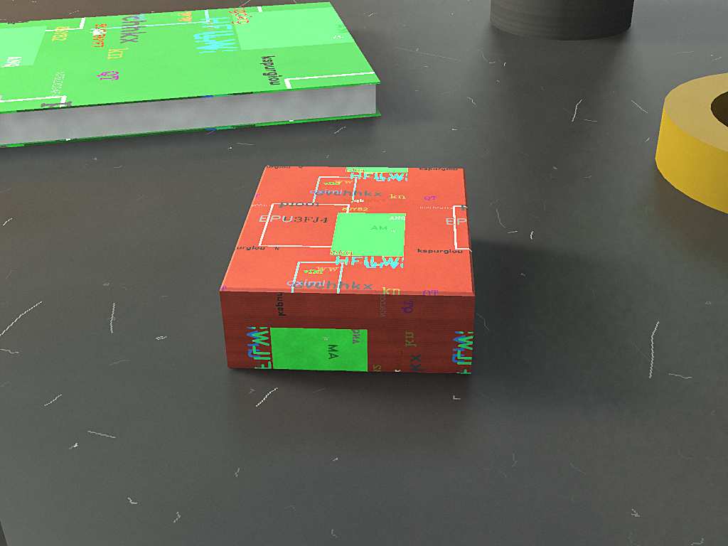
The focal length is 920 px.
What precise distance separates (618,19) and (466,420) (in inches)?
14.87

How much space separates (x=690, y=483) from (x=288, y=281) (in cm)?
11.8

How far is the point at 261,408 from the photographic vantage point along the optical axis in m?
0.26

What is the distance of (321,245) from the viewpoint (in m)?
0.28

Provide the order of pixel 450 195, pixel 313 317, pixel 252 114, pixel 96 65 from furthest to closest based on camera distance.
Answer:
pixel 96 65, pixel 252 114, pixel 450 195, pixel 313 317

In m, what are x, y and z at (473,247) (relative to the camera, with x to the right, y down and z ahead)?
(0.040, -0.009, 0.333)

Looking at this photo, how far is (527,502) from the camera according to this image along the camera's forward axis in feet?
0.73

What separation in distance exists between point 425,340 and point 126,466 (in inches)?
3.46

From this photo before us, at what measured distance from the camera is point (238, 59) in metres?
0.47

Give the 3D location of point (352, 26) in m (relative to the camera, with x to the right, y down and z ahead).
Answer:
(-0.007, -0.155, 0.580)

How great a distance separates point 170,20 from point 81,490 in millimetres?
367

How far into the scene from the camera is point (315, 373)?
0.27 meters

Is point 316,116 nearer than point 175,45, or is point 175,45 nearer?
point 316,116

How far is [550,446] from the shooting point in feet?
0.79

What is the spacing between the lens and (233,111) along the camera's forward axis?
0.43 m

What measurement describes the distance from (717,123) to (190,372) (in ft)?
0.77

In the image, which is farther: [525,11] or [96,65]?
[525,11]

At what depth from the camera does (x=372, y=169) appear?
325 mm

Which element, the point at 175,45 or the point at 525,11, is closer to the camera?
the point at 175,45

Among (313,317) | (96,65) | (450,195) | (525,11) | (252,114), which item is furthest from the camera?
(525,11)

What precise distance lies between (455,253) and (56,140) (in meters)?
0.23

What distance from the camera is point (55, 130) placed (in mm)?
422

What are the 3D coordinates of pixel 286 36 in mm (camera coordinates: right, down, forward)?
(-42, -129, 504)
